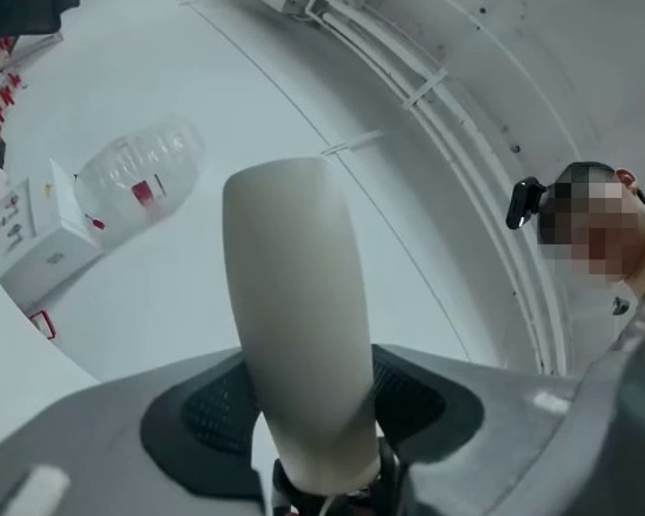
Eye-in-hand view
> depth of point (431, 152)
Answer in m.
1.72 m
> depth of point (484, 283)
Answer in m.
1.71 m
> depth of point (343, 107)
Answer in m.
1.40 m
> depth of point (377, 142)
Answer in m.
1.48 m
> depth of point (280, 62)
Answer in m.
1.25 m
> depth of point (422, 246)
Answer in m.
1.37 m
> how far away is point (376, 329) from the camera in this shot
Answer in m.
1.02 m
